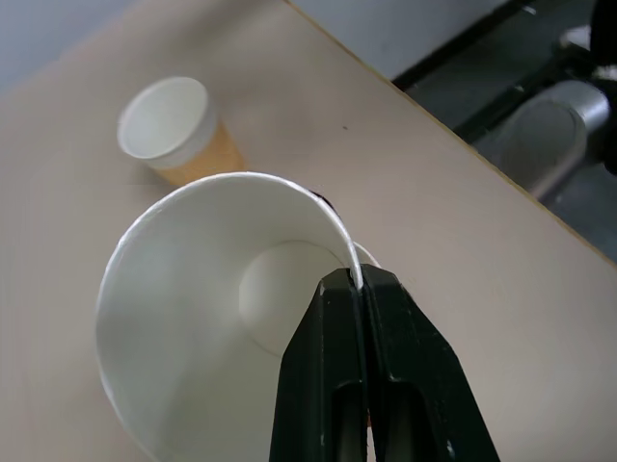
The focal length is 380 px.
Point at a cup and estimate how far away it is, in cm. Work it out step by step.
Location: (183, 148)
Edge pixels: (136, 158), (218, 116)
Size in pixels = sqrt((218 - 136)**2 + (158 - 116)**2) = 92 px
Real size ~ 6.3 cm
Depth = focal length * real size / size in pixels = 380 * 6.3 / 92 = 26.0 cm
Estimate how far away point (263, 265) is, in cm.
16.2
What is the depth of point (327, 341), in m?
0.07
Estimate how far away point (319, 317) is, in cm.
7.2
